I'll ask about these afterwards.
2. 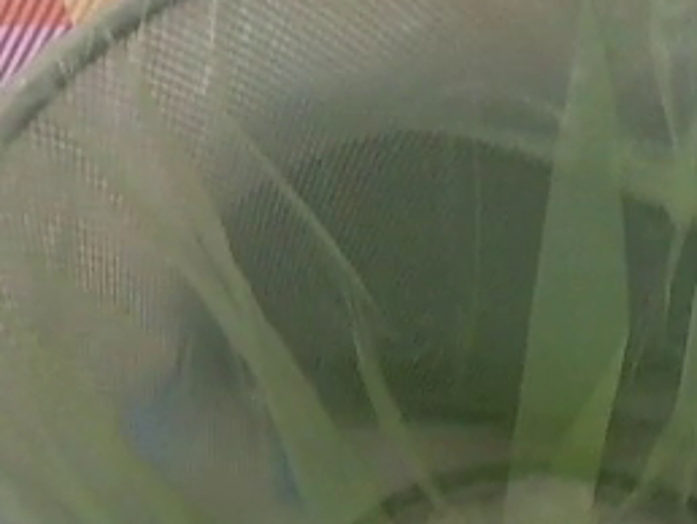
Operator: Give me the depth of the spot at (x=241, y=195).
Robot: 349 mm.
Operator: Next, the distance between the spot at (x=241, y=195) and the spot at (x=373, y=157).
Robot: 52 mm.
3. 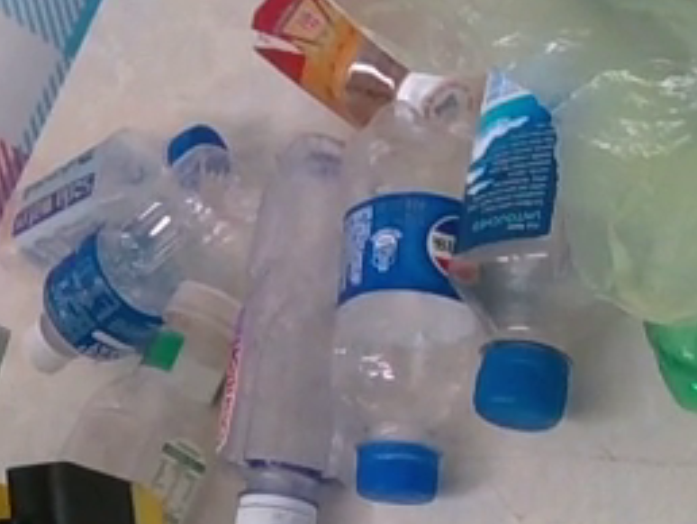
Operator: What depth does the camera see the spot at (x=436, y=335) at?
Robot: 397 mm.
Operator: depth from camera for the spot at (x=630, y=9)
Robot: 130 mm.
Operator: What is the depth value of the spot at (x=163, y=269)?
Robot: 534 mm.
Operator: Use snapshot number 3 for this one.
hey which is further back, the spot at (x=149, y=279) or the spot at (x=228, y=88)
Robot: The spot at (x=228, y=88).
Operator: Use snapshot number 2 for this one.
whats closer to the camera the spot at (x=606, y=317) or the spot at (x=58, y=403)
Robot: The spot at (x=58, y=403).
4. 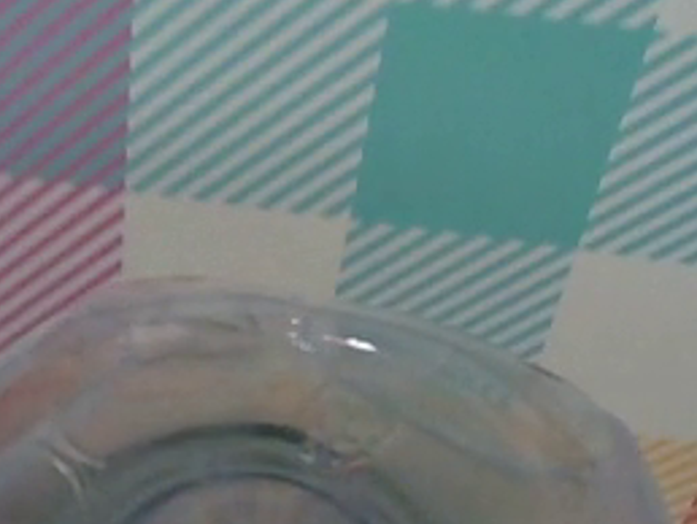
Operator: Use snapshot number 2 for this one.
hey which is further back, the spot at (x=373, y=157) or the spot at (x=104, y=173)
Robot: The spot at (x=373, y=157).
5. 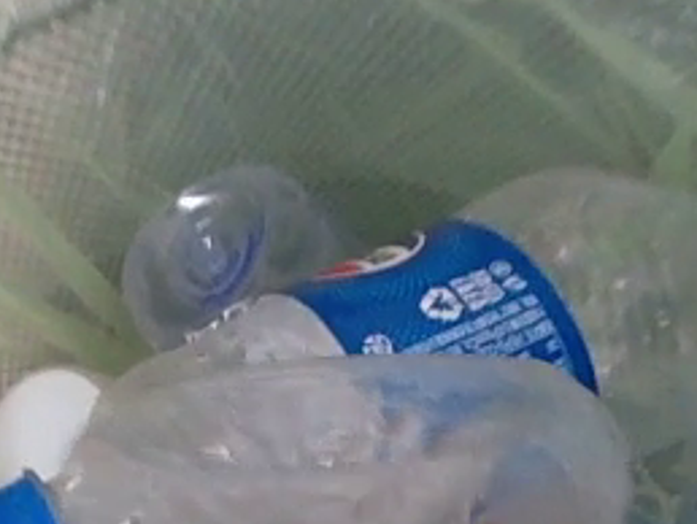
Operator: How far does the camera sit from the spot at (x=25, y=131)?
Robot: 205 mm.
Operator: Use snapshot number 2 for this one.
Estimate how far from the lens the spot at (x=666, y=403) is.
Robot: 429 mm.
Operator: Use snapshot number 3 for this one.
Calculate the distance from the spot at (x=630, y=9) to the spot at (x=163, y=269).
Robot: 424 mm.
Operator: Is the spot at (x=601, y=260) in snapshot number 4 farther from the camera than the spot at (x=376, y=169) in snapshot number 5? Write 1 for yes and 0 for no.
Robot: 1
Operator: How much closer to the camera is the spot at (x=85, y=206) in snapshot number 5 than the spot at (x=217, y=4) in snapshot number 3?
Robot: 459 mm.
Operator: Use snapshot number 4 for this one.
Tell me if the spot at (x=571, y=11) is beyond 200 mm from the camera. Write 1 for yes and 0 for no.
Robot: 1
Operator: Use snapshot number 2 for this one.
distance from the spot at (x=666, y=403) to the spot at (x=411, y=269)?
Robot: 114 mm.
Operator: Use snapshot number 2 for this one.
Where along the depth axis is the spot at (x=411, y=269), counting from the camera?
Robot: 408 mm.
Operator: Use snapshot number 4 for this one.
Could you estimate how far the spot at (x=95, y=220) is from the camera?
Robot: 414 mm.
